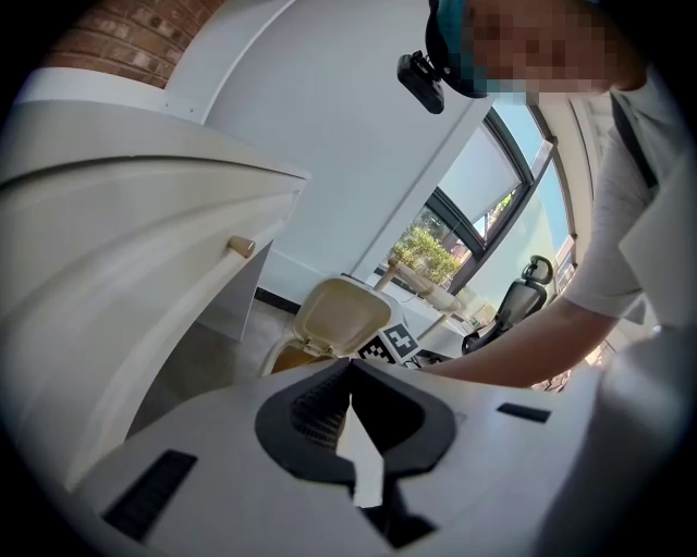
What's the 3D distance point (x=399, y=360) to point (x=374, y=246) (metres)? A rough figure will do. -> Approximately 0.66 metres.
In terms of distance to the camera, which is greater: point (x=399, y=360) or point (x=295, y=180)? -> Point (x=295, y=180).
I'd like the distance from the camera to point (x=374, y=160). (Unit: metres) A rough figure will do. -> Approximately 0.63 metres.
